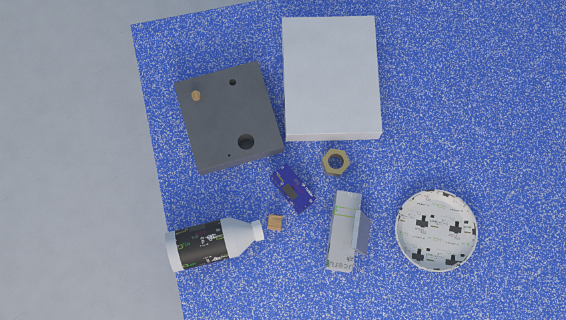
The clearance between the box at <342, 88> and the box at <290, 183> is 4 cm.
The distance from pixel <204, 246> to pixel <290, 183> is 16 cm.
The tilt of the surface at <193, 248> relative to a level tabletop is 11 deg.
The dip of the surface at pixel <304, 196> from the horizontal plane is 0 deg.
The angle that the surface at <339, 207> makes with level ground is 1 deg.
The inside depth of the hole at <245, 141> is 3 cm.
